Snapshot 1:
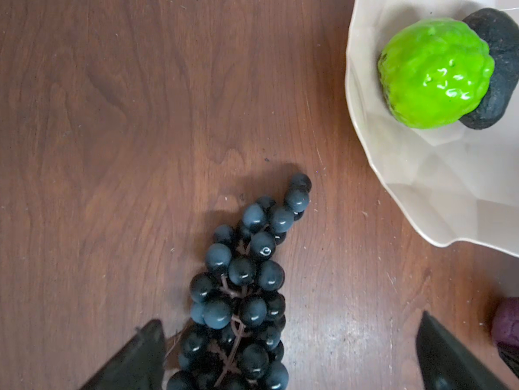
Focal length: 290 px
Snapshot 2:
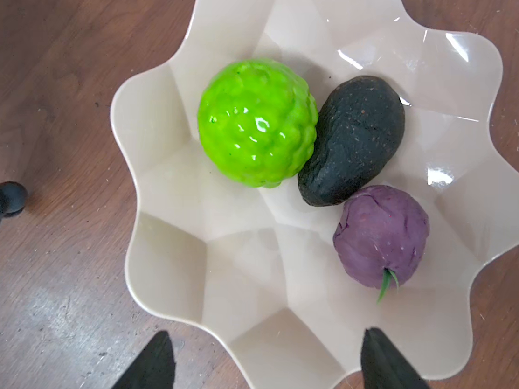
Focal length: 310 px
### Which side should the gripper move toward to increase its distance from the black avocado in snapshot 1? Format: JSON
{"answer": "left"}

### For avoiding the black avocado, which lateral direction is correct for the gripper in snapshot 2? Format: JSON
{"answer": "left"}

